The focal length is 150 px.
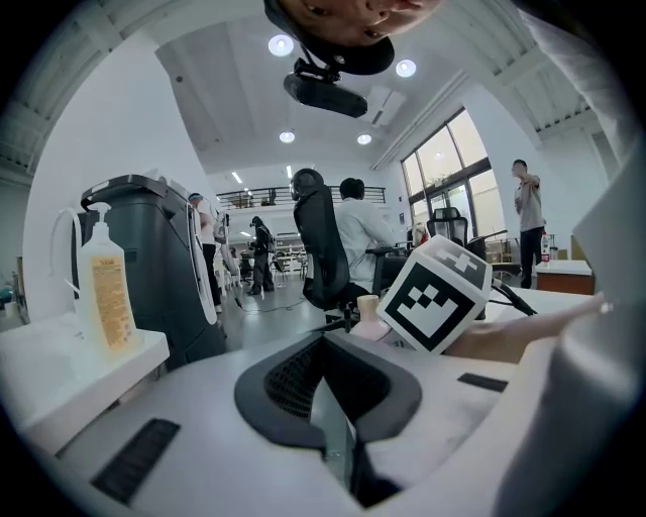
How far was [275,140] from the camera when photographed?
16.411 ft

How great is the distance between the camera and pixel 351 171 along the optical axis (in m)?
6.109

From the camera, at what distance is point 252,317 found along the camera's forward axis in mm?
1662

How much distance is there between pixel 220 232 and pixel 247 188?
17.960ft

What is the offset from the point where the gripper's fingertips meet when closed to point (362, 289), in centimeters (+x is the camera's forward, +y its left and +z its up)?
(77.0, -24.3, -13.5)

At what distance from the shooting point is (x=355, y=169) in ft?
20.008

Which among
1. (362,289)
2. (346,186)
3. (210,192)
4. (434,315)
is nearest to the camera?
(434,315)

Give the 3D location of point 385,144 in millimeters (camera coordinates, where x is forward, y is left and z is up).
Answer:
(5137, -2637, 4645)

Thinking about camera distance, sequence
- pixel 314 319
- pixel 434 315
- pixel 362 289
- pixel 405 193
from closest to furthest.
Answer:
pixel 434 315
pixel 362 289
pixel 314 319
pixel 405 193

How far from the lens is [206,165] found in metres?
4.882

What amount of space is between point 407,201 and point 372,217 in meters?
5.768

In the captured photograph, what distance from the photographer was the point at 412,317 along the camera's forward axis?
10.5 centimetres

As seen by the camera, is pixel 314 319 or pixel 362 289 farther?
pixel 314 319

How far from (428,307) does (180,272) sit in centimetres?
90.4

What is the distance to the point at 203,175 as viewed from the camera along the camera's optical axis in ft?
8.627

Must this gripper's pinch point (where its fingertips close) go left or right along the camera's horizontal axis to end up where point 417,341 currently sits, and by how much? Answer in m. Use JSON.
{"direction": "right", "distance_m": 0.069}

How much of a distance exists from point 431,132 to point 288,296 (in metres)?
6.497

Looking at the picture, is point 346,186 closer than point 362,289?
No

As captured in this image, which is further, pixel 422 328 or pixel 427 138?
pixel 427 138

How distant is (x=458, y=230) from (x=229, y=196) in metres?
7.381

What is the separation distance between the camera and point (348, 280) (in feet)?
2.800

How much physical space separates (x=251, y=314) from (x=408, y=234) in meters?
5.517

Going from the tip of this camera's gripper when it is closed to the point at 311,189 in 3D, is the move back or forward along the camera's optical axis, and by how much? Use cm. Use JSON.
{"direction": "forward", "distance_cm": 72.2}

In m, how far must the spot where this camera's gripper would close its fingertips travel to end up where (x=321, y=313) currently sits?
1.677

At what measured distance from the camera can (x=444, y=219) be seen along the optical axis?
5.213 feet

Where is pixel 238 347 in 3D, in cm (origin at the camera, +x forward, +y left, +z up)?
(100.0, 63.8, -70.2)

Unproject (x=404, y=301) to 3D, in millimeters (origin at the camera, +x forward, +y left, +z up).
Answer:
(112, -67, -35)
